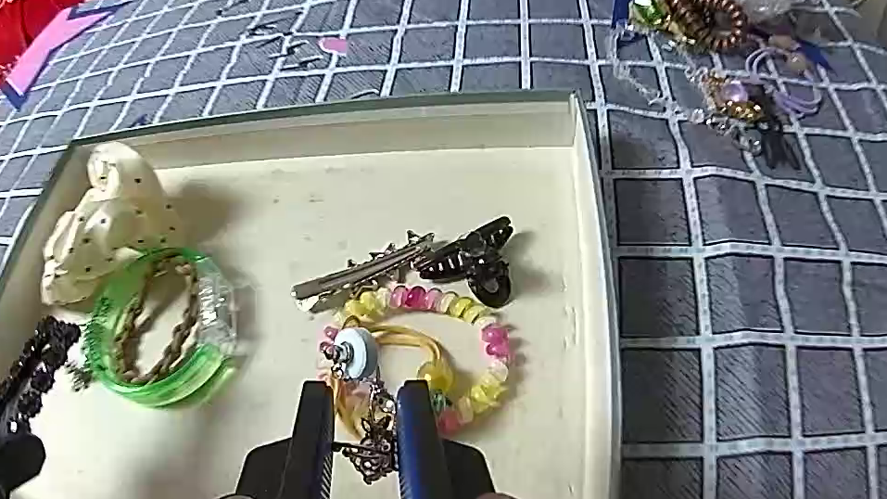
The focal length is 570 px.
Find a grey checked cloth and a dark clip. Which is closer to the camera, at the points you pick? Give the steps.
Grey checked cloth: pixel (826, 426), depth ≈ 15.8 cm
Dark clip: pixel (470, 258), depth ≈ 22.1 cm
Compare the depths: 15.8 < 22.1
Closer: grey checked cloth
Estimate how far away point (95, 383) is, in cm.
24.9
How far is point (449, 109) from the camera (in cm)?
25.5
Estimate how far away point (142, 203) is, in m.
0.252
